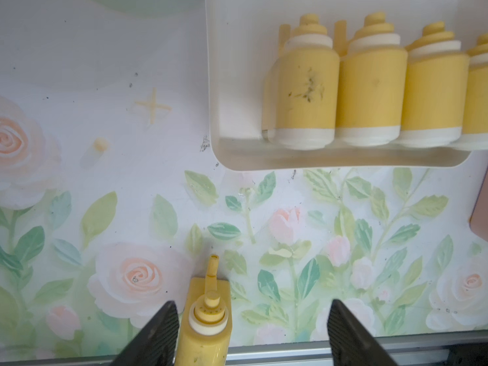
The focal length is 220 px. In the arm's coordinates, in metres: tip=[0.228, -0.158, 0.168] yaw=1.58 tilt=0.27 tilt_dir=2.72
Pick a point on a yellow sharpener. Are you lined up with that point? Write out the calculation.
Yellow sharpener: at (206, 321)
Going straight down, the gripper lands at: (240, 203)
Gap right in the picture ~ -0.033 m
Gap up in the picture ~ -0.073 m
Picture right, in the arm's axes = (cos(yaw), sin(yaw)) = (cos(1.58), sin(1.58)) = (-0.009, 1.000)
Picture up, in the arm's axes = (-sin(yaw), cos(yaw)) = (-1.000, -0.009)
Move = gap right * picture right + gap up * picture up = -0.033 * (-0.009, 1.000) + (-0.073) * (-1.000, -0.009) = (0.073, -0.032) m
New position = tip + move = (0.228, -0.158) + (0.073, -0.032) = (0.301, -0.190) m
Distance to move = sqrt(0.073**2 + (-0.032)**2) = 0.080 m
Lined up (within 0.02 m)? 0.080 >= 0.02, so no
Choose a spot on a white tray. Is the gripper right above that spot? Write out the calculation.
White tray: at (244, 20)
Going straight down, the gripper lands at: (240, 203)
Gap right in the picture ~ 0.008 m
Gap up in the picture ~ 0.171 m
Picture right, in the arm's axes = (cos(yaw), sin(yaw)) = (cos(1.58), sin(1.58)) = (-0.009, 1.000)
Picture up, in the arm's axes = (-sin(yaw), cos(yaw)) = (-1.000, -0.009)
Move = gap right * picture right + gap up * picture up = 0.008 * (-0.009, 1.000) + 0.171 * (-1.000, -0.009) = (-0.171, 0.006) m
New position = tip + move = (0.228, -0.158) + (-0.171, 0.006) = (0.057, -0.152) m
Distance to move = sqrt((-0.171)**2 + 0.006**2) = 0.171 m
Lined up (within 0.02 m)? 0.171 >= 0.02, so no
